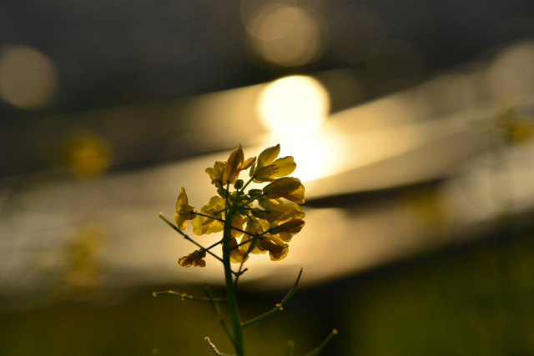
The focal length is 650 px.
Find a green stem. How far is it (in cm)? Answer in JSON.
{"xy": [189, 297], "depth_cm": 21.3}
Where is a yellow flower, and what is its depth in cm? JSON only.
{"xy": [277, 210], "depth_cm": 22.0}
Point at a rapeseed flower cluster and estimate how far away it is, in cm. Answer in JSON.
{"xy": [248, 208], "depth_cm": 21.9}
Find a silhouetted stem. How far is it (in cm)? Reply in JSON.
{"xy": [277, 305], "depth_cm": 21.4}
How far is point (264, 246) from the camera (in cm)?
21.7
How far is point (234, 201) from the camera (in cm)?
21.8
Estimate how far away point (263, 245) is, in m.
0.217
